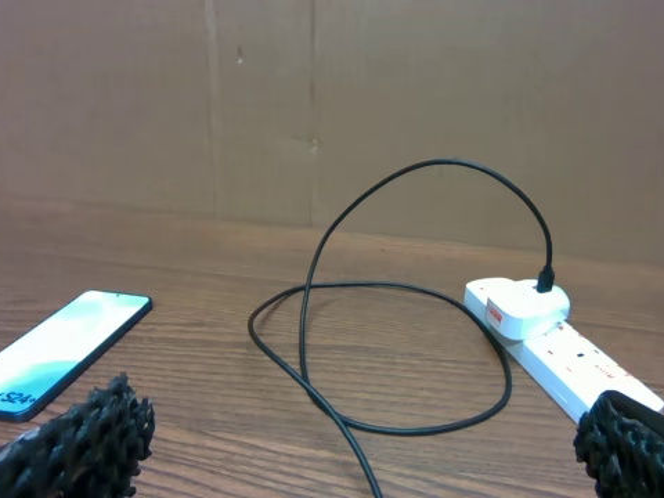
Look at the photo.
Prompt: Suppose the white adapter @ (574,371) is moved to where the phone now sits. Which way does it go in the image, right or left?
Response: left

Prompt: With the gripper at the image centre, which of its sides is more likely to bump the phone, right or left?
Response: left

